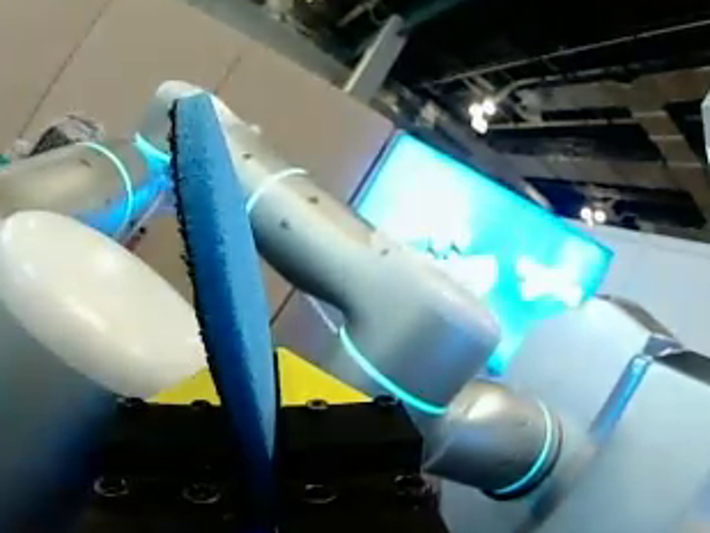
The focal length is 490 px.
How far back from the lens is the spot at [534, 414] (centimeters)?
The estimated depth of the spot at [534, 414] from the camera is 49.3 cm.
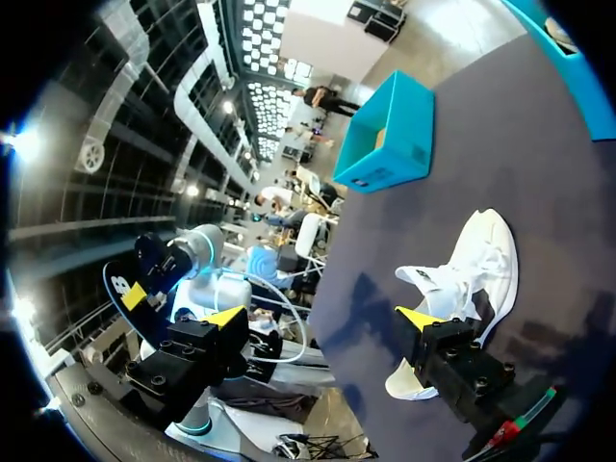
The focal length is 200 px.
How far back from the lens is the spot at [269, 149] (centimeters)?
The estimated depth of the spot at [269, 149] from the camera is 740.0 cm.
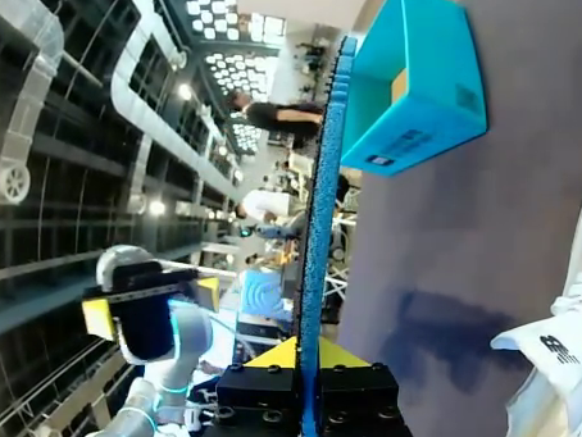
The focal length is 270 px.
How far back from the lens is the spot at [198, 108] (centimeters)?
The estimated depth of the spot at [198, 108] from the camera is 739.0 cm.
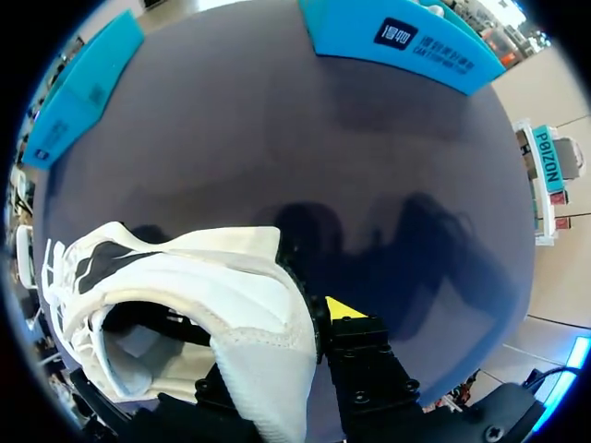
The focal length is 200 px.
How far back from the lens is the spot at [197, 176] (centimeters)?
The estimated depth of the spot at [197, 176] from the camera is 17.9 cm.
